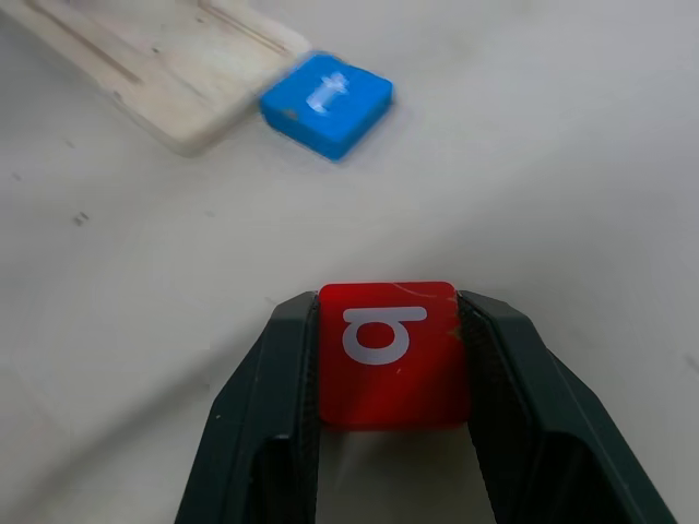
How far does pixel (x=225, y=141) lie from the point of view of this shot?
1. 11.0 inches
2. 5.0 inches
2.
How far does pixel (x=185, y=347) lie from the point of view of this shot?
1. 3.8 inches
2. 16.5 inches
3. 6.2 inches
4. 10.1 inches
1.
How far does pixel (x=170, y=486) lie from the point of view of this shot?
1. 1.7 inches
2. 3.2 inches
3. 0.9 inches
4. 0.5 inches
2.
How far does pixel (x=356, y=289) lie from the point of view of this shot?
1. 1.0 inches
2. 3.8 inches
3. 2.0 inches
2.
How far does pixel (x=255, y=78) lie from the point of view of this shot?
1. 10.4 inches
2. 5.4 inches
2.
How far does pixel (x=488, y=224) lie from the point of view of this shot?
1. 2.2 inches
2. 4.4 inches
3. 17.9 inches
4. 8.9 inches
2.
